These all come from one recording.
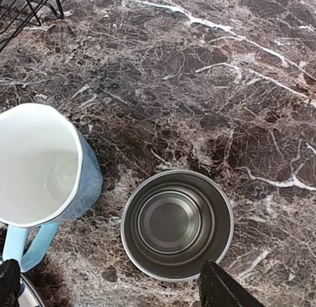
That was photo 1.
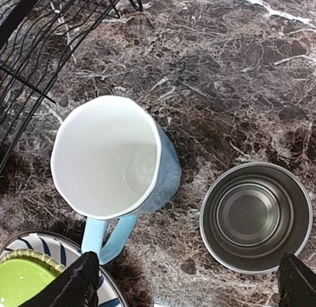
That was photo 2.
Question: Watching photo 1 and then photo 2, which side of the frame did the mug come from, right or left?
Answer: left

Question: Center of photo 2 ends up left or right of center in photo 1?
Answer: left

